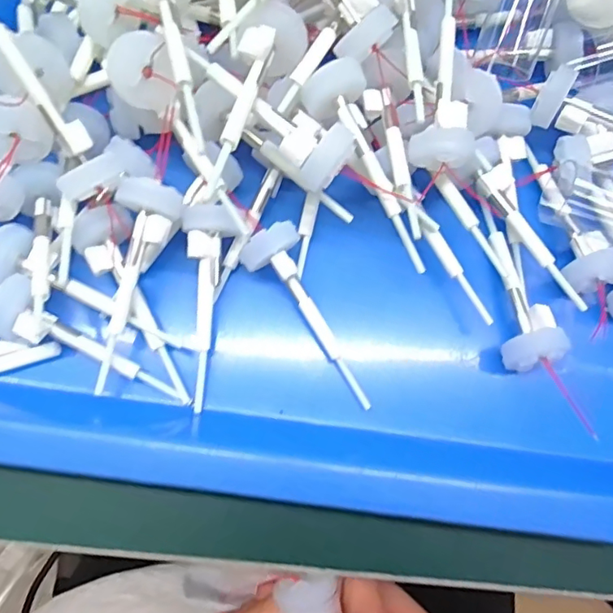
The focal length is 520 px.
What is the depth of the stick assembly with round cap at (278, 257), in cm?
17.5
